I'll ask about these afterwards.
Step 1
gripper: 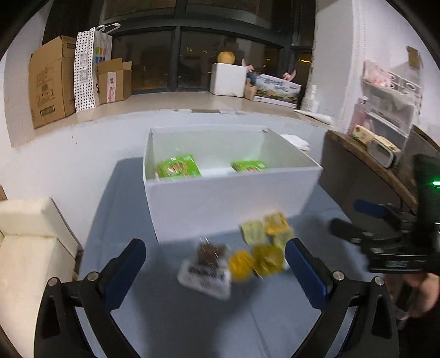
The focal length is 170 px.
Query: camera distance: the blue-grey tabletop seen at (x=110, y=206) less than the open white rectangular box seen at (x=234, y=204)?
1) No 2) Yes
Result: 1)
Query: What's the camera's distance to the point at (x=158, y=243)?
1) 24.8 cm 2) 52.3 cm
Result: 1)
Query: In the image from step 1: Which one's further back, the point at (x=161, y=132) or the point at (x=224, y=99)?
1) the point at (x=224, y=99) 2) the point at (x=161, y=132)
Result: 1)
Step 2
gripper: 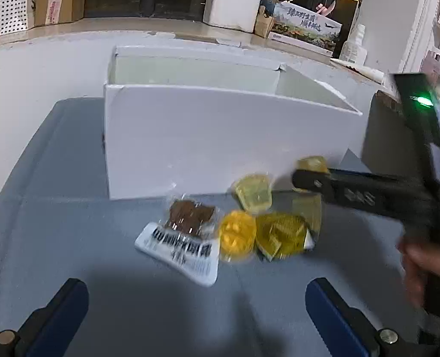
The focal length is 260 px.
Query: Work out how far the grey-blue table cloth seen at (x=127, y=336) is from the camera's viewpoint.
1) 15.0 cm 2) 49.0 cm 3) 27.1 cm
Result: 1)
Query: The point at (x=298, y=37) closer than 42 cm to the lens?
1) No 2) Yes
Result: 1)
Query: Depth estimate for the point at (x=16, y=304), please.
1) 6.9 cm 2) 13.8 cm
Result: 2)
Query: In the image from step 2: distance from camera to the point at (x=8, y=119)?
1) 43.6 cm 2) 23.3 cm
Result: 1)
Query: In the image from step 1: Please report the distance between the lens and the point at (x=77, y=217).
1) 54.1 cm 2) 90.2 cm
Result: 1)
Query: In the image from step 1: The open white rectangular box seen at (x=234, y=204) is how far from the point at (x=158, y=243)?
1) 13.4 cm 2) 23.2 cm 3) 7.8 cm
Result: 1)
